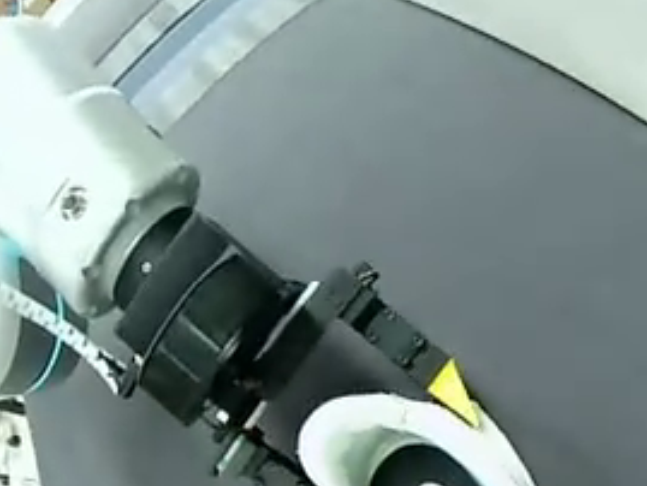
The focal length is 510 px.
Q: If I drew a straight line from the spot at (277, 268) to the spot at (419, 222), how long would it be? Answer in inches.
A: 4.8
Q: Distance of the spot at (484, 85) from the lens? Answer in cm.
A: 39.9
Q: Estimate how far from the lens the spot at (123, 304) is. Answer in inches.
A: 9.6
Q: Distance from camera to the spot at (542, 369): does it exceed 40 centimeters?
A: No.
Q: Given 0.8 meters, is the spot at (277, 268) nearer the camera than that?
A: Yes.
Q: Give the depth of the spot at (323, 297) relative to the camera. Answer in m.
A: 0.240
